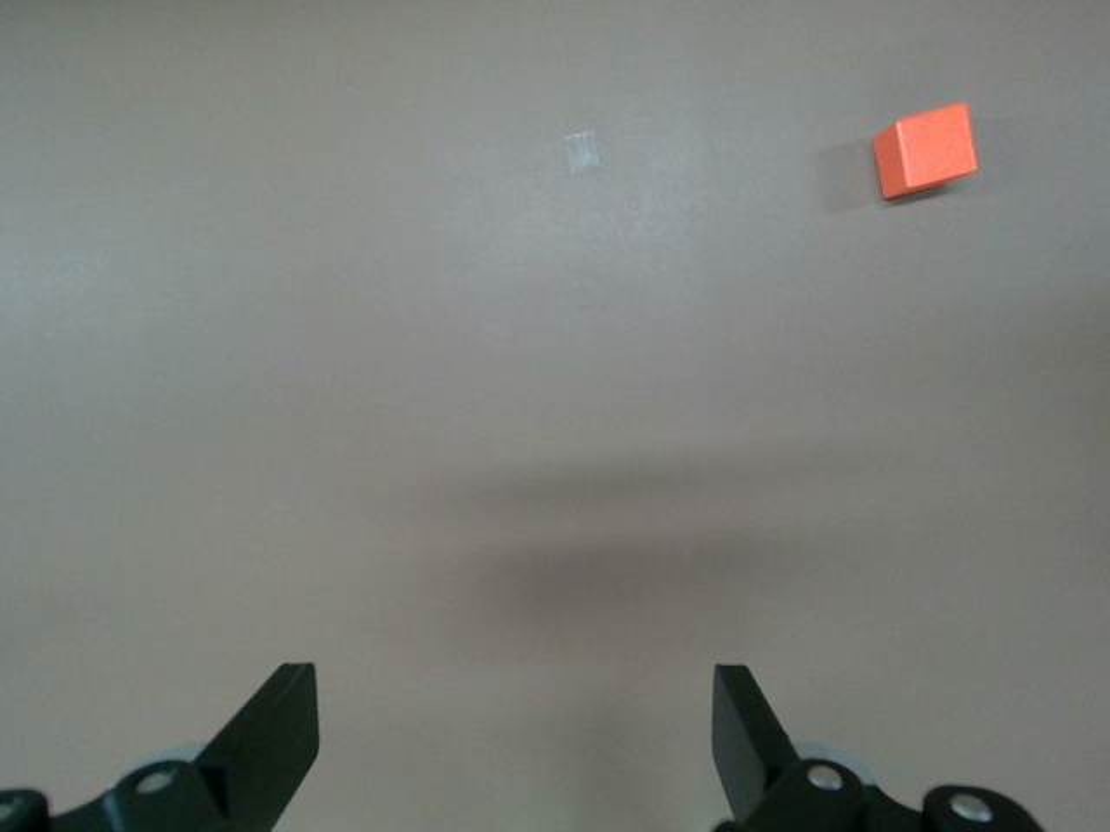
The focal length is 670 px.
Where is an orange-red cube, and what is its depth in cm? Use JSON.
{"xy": [927, 148], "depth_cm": 48.0}
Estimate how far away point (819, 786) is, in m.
0.101
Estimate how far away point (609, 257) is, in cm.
55.7
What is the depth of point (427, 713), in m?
0.639
